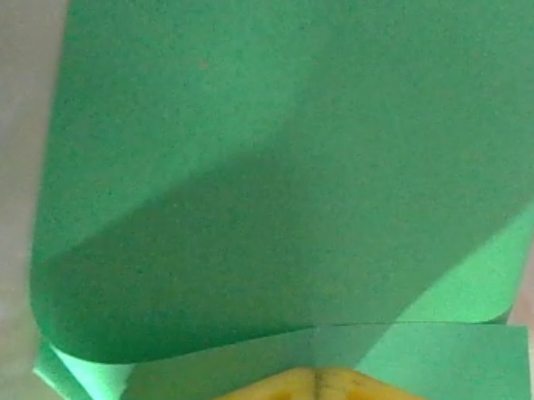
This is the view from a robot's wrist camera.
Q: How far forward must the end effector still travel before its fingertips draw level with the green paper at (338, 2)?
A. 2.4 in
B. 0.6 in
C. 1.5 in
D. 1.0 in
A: B.
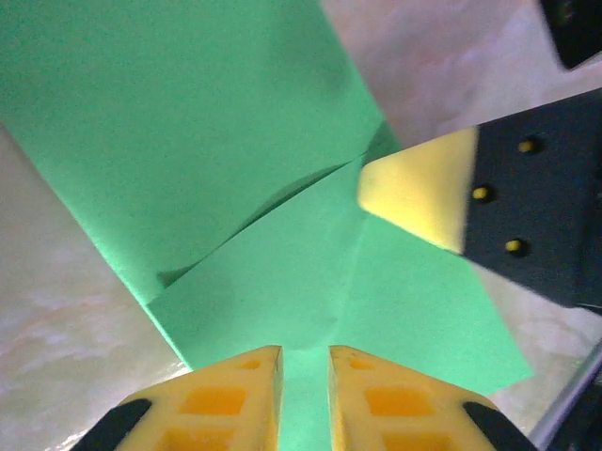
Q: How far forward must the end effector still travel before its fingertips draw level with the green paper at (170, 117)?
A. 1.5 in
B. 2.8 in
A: A.
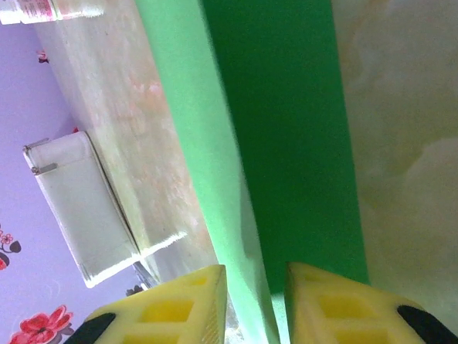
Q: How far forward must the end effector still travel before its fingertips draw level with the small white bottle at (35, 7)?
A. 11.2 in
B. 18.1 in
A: A.
